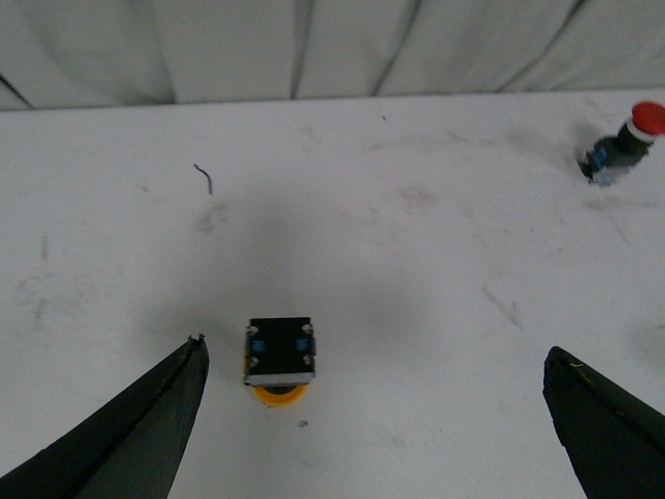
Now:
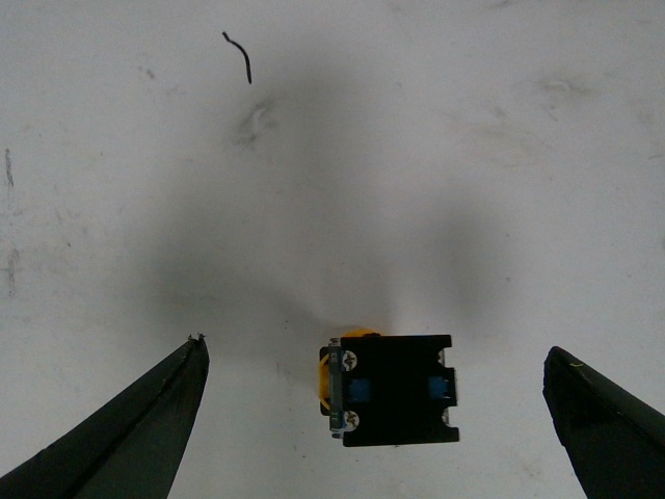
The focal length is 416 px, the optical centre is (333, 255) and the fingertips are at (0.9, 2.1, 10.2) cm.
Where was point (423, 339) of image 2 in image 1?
[296, 319]
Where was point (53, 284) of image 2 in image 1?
[68, 321]
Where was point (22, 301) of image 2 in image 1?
[44, 333]
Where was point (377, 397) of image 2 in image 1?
[269, 350]
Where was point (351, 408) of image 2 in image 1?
[254, 355]
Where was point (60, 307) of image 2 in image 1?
[72, 336]
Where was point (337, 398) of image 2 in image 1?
[247, 351]
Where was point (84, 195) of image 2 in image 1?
[94, 264]
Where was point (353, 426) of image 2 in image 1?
[254, 364]
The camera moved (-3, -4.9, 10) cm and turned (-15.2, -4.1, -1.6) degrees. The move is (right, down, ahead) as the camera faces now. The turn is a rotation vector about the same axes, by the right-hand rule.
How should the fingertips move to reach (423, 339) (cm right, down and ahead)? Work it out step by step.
Same point in image 1: (296, 319)
Lens distortion: small
Without the rotation = (296, 319) rotated by (15.2, 4.1, 1.6) degrees = (326, 207)
Shift in y = 207 - 339 = -132 px
Pixels from centre = 207 - 255 = -48 px
Depth = (focal length * move down - pixels from centre * move ahead) / shift = (416 * (-4.9) - (-48) * 10) / (-132) = (-2038.4 - (-480)) / (-132) = -1558.4 / (-132) = 11.8 cm
Right of the camera = (x - centre x) * depth / focal length = (423 - 333) * 11.8 / 416 = 2.6 cm
Down from the camera = (y - centre y) * depth / focal length = (339 - 255) * 11.8 / 416 = 2.4 cm
From the fingertips = (right, down, depth) - fingertips = (2.6, 2.4, 11.8) - (0.9, 2.1, 10.2) = (1.7, 0.3, 1.6) cm
Between the fingers? maybe
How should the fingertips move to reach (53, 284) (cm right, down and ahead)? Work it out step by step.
Same point in image 1: (68, 321)
Lens distortion: small
Without the rotation = (68, 321) rotated by (15.2, 4.1, 1.6) degrees = (109, 203)
Shift in y = 203 - 284 = -81 px
Pixels from centre = 203 - 255 = -52 px
Depth = (focal length * move down - pixels from centre * move ahead) / shift = (416 * (-4.9) - (-52) * 10) / (-81) = (-2038.4 - (-520)) / (-81) = -1518.4 / (-81) = 18.7 cm
Right of the camera = (x - centre x) * depth / focal length = (53 - 333) * 18.7 / 416 = -12.6 cm
Down from the camera = (y - centre y) * depth / focal length = (284 - 255) * 18.7 / 416 = 1.3 cm
From the fingertips = (right, down, depth) - fingertips = (-12.6, 1.3, 18.7) - (0.9, 2.1, 10.2) = (-13.5, -0.8, 8.5) cm
Between the fingers? no
